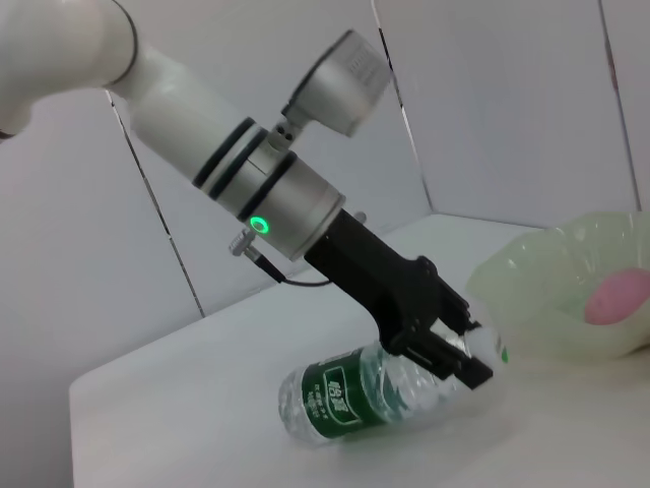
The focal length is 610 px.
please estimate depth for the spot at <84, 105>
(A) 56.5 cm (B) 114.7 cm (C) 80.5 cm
C
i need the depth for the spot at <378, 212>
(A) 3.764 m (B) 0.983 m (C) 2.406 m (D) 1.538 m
B
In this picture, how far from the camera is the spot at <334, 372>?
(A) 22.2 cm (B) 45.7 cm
B
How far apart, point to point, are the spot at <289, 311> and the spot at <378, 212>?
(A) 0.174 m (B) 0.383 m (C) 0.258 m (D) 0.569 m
C
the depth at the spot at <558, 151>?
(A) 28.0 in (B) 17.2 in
A
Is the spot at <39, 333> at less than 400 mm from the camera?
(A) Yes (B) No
B
